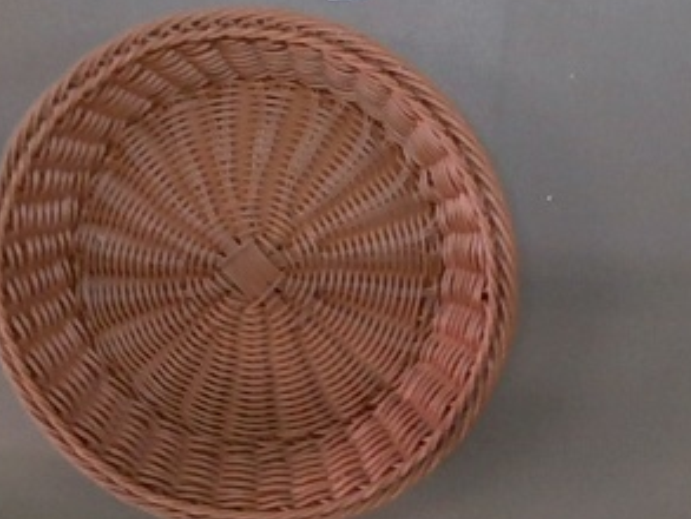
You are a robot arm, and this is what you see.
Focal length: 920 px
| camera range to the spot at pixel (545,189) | 54cm |
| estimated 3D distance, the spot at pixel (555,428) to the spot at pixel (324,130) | 23cm |
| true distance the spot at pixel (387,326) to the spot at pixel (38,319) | 20cm |
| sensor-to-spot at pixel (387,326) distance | 54cm |
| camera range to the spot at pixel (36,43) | 54cm |
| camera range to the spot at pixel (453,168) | 49cm |
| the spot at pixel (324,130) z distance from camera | 52cm |
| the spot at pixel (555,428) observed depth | 56cm |
